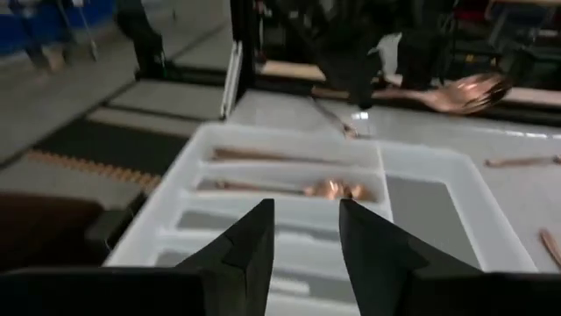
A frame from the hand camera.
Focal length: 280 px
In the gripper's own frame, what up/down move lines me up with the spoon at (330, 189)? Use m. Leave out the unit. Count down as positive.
0.104

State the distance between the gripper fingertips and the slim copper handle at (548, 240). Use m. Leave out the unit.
0.396

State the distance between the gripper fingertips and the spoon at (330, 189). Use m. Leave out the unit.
0.252

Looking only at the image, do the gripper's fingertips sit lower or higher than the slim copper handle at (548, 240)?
higher

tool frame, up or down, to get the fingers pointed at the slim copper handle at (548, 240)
down

